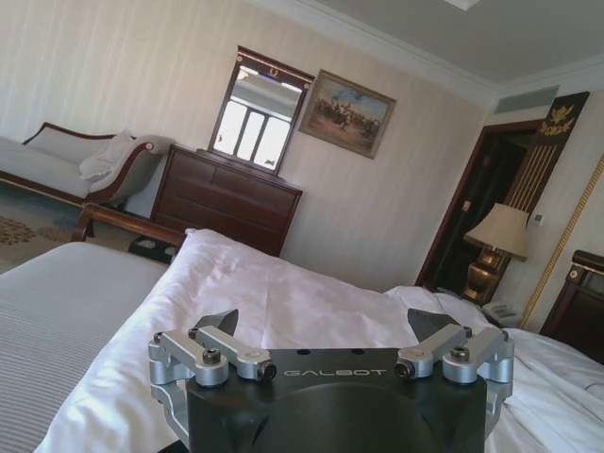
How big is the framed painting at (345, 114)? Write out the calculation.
Actual size ≈ 79.8 cm
Edges: (309, 100), (385, 129)
Size in pixels = √((385 − 309)² + (129 − 100)²) = 81 px
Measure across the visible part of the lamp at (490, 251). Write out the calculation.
Actual size ≈ 58.2 cm
Edges: (468, 275), (526, 213)
Size in pixels = √((526 − 468)² + (275 − 213)²) = 85 px
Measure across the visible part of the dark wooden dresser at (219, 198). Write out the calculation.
Actual size ≈ 113.5 cm
Edges: (161, 181), (290, 220)
Size in pixels = √((290 − 161)² + (220 − 181)²) = 135 px
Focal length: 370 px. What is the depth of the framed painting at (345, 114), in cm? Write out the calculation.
Distance = focal length × actual size ÷ size in pixels = 370 × 79.8 ÷ 81 = 364.5 cm
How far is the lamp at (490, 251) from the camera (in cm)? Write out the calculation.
Distance = focal length × actual size ÷ size in pixels = 370 × 58.2 ÷ 85 = 253.3 cm
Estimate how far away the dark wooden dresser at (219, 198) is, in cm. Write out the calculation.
Distance = focal length × actual size ÷ size in pixels = 370 × 113.5 ÷ 135 = 311.1 cm
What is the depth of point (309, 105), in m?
3.552
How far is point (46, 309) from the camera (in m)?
1.043
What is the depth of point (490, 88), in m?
3.683
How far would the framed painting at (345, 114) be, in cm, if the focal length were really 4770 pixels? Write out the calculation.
Distance = focal length × actual size ÷ size in pixels = 4770 × 79.8 ÷ 81 = 4699.3 cm
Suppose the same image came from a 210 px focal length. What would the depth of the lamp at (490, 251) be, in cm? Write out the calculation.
Distance = focal length × actual size ÷ size in pixels = 210 × 58.2 ÷ 85 = 143.8 cm
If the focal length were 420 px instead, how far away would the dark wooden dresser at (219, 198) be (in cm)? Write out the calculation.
Distance = focal length × actual size ÷ size in pixels = 420 × 113.5 ÷ 135 = 353.1 cm
